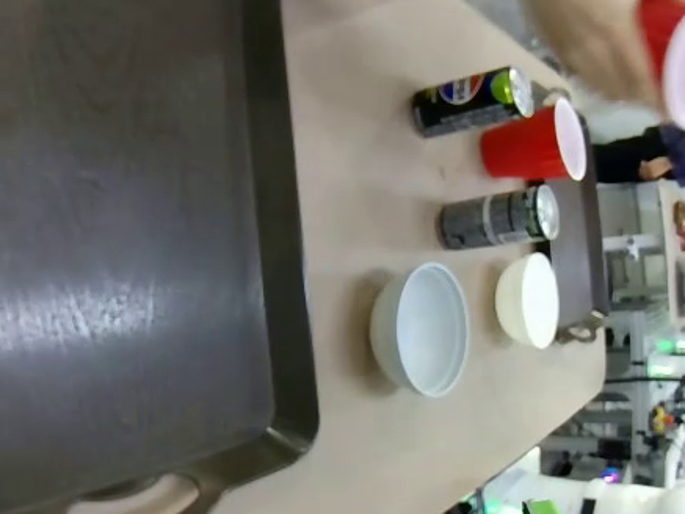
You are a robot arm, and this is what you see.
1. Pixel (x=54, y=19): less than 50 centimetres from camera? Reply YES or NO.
YES
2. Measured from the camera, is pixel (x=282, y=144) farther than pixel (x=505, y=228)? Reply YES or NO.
NO
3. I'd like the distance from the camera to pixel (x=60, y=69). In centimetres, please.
29 centimetres
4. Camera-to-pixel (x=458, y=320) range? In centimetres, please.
52 centimetres
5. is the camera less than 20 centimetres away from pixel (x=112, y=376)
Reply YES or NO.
NO
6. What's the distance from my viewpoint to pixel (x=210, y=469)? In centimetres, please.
34 centimetres
